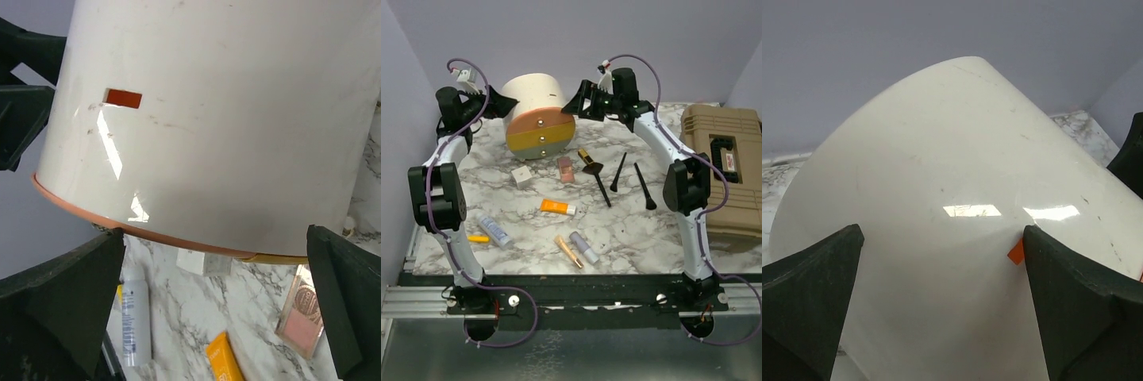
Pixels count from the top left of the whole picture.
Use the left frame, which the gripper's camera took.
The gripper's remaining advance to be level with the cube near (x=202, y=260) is 102 mm.
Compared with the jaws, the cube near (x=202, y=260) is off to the left.
